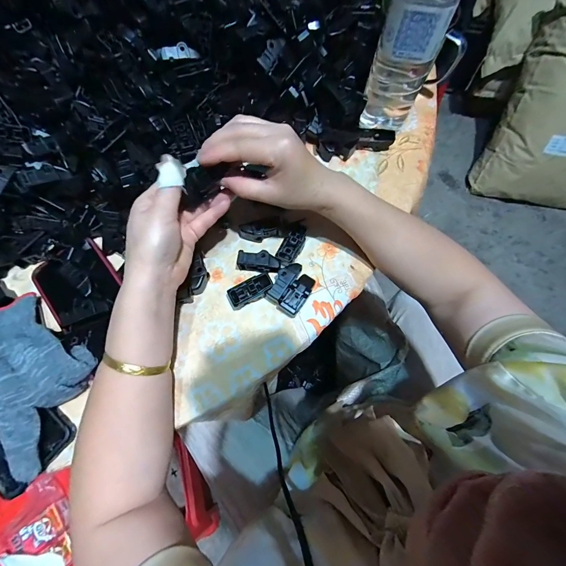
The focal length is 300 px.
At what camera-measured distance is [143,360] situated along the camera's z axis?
253mm

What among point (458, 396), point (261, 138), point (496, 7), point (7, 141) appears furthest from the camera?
point (496, 7)

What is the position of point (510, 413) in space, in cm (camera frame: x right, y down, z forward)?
(18.2, 10.4, 24.1)

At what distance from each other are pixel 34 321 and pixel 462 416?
0.442 meters

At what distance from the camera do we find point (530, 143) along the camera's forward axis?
3.721 ft

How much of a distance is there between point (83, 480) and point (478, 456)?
31.8cm

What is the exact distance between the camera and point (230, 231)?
36.9 centimetres

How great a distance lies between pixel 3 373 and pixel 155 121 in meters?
0.305

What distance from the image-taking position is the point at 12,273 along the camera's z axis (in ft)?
1.180

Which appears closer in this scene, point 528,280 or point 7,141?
point 7,141

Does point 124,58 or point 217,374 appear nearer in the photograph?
point 217,374

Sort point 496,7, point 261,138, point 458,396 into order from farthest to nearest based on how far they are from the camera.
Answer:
point 496,7, point 458,396, point 261,138

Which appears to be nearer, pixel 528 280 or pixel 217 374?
pixel 217 374

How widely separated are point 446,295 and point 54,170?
1.468ft

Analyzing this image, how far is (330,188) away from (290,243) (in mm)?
81

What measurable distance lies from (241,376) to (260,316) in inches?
2.62

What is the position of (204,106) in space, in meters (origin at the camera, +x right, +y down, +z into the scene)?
(-0.096, -0.216, 0.368)

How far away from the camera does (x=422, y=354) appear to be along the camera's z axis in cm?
55.8

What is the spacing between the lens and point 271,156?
25.2 centimetres

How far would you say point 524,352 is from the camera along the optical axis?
25.2 cm

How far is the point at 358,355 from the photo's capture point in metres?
0.670

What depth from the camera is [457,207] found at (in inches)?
53.14

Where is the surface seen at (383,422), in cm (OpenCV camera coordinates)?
(10.4, 14.4, 31.1)
